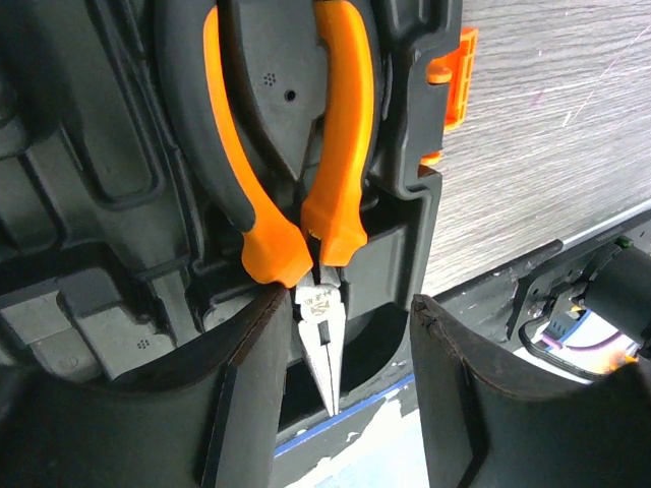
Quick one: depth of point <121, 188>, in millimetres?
around 127 mm
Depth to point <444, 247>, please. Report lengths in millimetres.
around 236 mm
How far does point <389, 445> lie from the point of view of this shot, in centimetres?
around 33.8 cm
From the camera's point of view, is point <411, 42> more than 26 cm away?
no
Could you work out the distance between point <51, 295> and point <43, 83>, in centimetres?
around 5.2 cm
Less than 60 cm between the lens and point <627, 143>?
yes
